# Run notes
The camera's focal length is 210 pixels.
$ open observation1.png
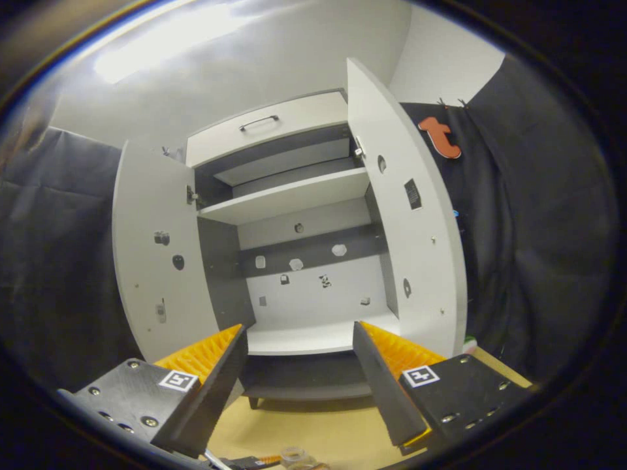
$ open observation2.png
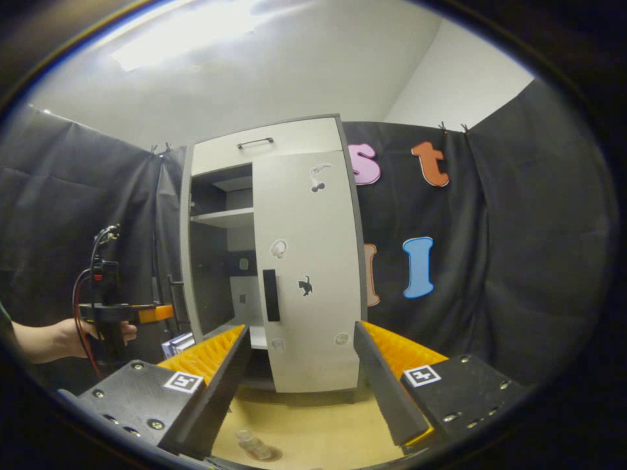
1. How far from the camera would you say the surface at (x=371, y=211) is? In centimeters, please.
Approx. 91.6 centimetres.
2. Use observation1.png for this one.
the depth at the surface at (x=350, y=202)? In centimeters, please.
Approx. 77.0 centimetres.
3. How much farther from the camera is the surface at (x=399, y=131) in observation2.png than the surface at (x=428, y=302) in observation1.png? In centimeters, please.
69.5 centimetres.
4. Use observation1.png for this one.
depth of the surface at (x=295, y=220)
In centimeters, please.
Approx. 79.5 centimetres.
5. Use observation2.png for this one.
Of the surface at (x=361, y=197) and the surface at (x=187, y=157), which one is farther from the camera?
The surface at (x=361, y=197).
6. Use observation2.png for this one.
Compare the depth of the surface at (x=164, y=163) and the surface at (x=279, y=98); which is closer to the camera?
The surface at (x=164, y=163).
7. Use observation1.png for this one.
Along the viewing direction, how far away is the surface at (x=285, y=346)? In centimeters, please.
Approx. 54.7 centimetres.
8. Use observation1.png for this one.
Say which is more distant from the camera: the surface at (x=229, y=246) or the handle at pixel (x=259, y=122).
The surface at (x=229, y=246).
